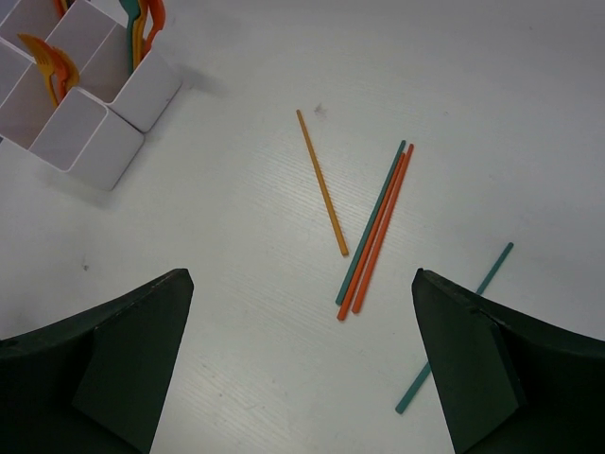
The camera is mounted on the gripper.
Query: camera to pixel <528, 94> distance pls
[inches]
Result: Estimated at 14.9in.
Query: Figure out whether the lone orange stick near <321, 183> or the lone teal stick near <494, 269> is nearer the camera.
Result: Going with the lone teal stick.
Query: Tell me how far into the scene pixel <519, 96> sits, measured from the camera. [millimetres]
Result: Looks like 379mm.
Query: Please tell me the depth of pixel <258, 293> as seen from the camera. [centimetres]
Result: Roughly 40.0cm from the viewpoint.
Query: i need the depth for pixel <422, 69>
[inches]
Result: 16.5in from the camera.
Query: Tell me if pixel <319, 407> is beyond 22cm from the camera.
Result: yes
